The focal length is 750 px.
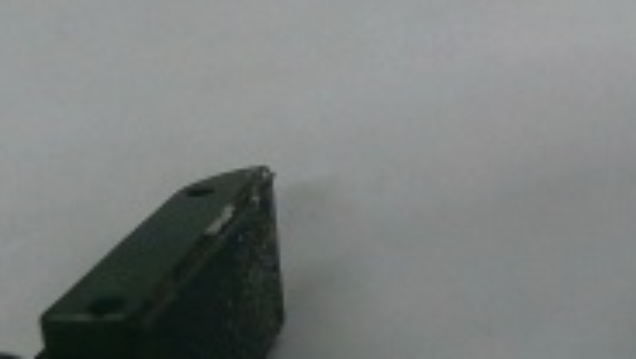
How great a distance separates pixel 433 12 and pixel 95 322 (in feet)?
0.337

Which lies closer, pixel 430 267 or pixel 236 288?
pixel 236 288

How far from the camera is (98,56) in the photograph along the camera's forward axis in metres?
0.160

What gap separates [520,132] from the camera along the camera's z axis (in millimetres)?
141

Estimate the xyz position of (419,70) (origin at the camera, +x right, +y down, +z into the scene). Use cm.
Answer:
(2.1, -2.2, 14.8)

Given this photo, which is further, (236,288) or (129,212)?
(129,212)

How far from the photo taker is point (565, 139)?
13.9cm

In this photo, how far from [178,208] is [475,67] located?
0.077 m

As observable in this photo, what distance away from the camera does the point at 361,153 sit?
14.5 centimetres

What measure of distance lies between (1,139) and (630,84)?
0.123 metres

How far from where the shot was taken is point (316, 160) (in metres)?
0.146

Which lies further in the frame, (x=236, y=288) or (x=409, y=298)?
(x=409, y=298)

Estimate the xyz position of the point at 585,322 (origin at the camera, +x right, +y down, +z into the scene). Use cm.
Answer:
(4.8, 2.6, 12.8)

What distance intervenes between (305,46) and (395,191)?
1.40 inches

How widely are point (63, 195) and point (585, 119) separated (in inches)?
3.94

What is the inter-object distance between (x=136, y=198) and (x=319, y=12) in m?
0.051

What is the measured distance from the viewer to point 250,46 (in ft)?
0.510

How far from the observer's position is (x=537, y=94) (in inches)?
5.61

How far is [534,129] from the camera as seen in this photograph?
0.141 meters

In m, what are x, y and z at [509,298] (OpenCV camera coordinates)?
(0.035, 0.022, 0.132)

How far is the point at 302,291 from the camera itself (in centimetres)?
13.9
